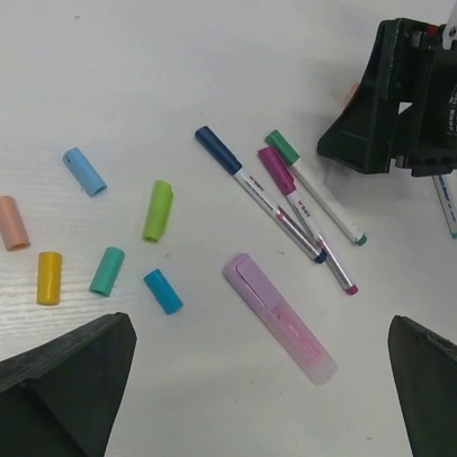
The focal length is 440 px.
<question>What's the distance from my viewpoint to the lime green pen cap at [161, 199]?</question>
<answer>30.0cm</answer>
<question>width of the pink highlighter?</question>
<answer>2.3cm</answer>
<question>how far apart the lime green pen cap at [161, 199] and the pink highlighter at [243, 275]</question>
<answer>7.7cm</answer>
